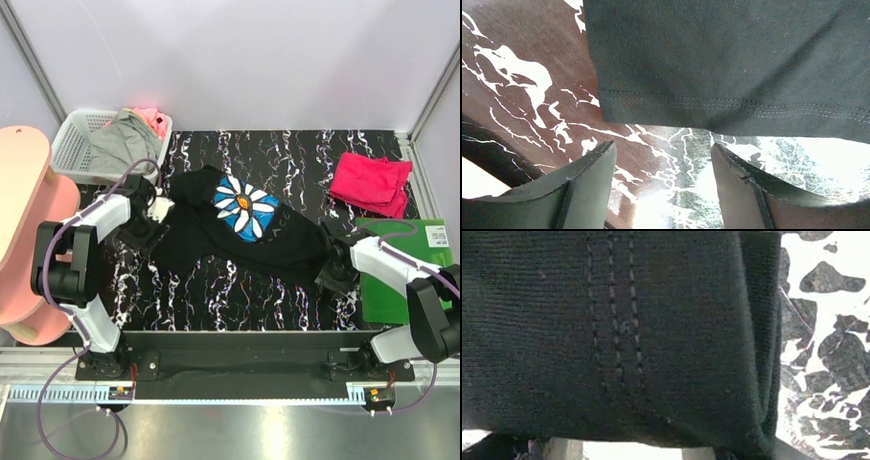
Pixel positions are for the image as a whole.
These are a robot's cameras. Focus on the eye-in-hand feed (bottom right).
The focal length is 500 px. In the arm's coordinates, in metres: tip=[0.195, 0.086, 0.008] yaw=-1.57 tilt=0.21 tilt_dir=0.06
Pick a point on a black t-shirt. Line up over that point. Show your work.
Black t-shirt: at (542, 235)
Spot straight below the gripper: (629, 372)
Error right in the picture ≈ -0.012 m
Error up in the picture ≈ 0.069 m
Picture right, in the arm's axes = (cos(yaw), sin(yaw)) = (cos(-1.57), sin(-1.57)) = (0.001, -1.000)
Picture up, in the arm's axes = (-sin(yaw), cos(yaw)) = (1.000, 0.001)
Move = error right × picture right + error up × picture up = -0.012 × (0.001, -1.000) + 0.069 × (1.000, 0.001) = (0.069, 0.012) m
Goal = tip + move = (0.195, 0.086) + (0.069, 0.012) = (0.264, 0.098) m
Length of the move = √(0.069² + 0.012²) = 0.070 m
Lined up already (within 0.02 m)? 0.070 ≥ 0.02, so no
